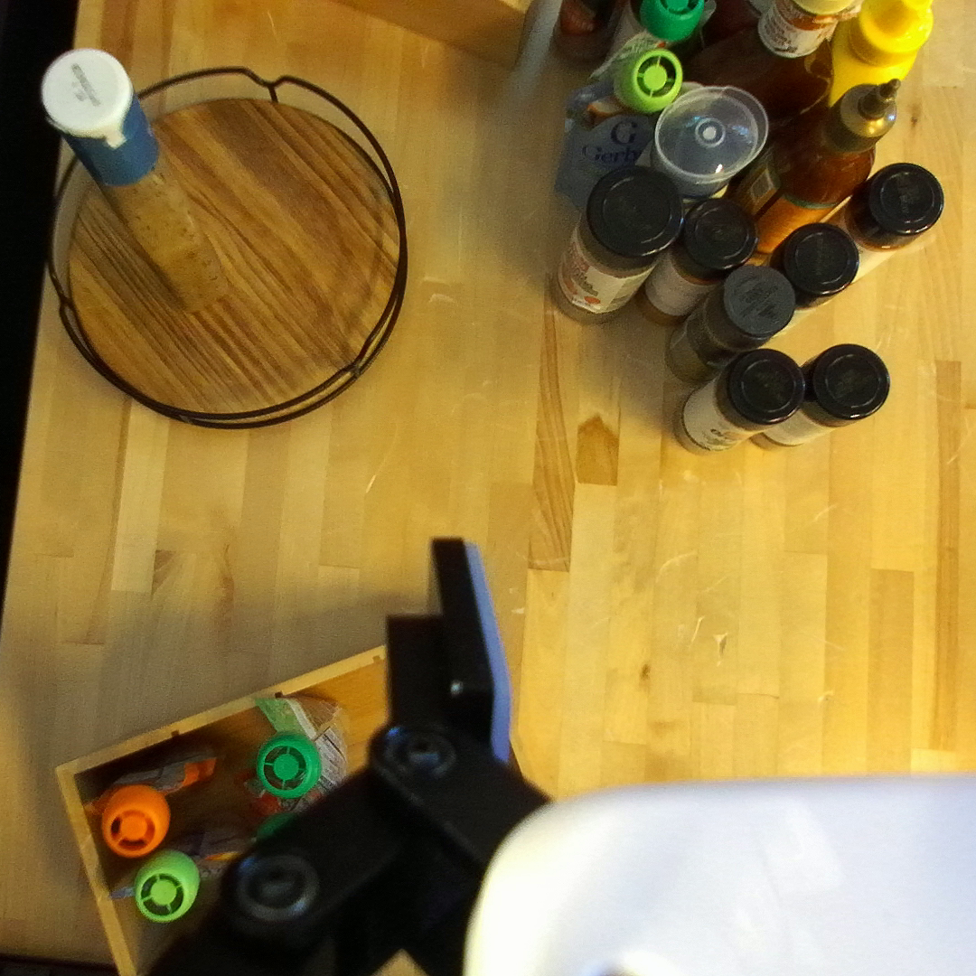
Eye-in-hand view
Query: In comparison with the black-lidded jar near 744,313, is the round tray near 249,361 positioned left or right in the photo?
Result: Left.
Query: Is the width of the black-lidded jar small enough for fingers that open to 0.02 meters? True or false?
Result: False.
